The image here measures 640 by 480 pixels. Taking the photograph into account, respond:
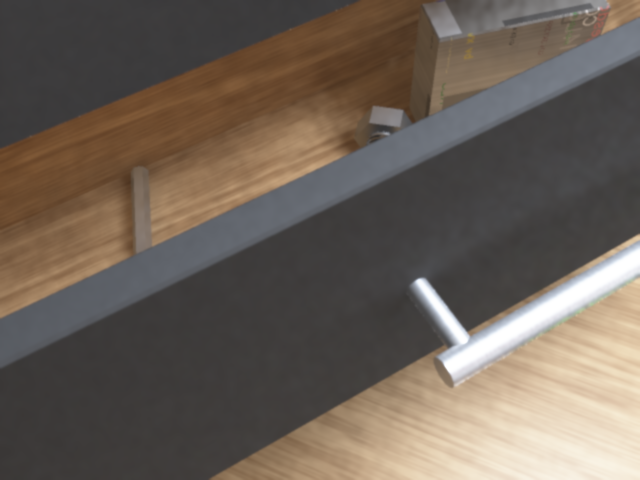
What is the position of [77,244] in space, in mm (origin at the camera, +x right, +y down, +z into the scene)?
(-112, 2, 343)

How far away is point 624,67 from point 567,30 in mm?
130

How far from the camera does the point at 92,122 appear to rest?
328 millimetres

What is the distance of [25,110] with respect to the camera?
0.547 ft

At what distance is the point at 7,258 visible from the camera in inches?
13.37

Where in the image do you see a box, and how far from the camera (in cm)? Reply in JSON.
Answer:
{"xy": [492, 44], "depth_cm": 32.3}

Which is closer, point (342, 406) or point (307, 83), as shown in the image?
point (307, 83)

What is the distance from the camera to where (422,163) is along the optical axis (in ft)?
0.621

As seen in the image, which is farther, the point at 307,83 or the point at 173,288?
the point at 307,83

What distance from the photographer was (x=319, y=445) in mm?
463

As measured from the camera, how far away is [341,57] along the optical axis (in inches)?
15.03

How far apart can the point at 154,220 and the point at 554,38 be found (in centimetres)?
20.1

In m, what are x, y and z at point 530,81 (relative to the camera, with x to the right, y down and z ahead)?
(0.057, -0.043, 0.201)

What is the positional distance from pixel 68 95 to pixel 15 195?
0.186 meters

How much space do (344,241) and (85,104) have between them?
0.074 meters

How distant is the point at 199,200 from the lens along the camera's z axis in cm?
35.5

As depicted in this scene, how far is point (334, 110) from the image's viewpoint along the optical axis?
0.384 m
